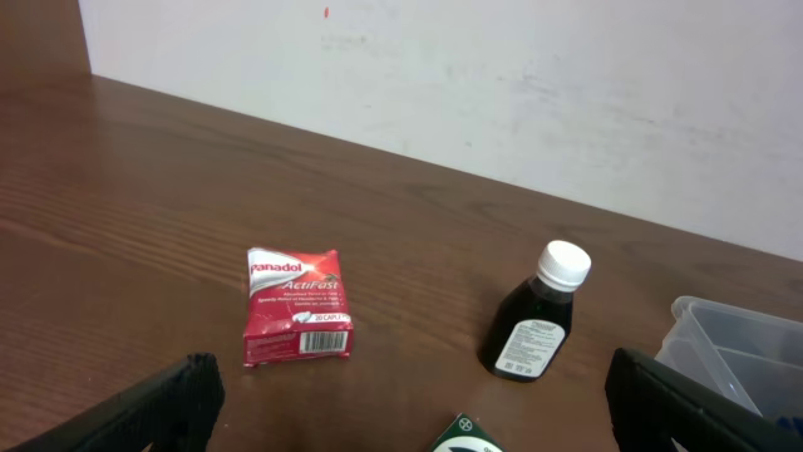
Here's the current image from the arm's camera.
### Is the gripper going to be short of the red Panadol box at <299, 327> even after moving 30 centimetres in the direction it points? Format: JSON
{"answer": false}

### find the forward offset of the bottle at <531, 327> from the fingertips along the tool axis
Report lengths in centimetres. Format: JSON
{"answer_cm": 14.8}

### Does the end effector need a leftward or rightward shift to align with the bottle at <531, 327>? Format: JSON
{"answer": "right"}

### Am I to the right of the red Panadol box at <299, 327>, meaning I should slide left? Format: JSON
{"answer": true}

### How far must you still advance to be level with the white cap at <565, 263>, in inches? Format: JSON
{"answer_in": 5.9}

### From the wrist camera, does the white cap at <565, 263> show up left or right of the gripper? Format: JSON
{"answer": "right"}

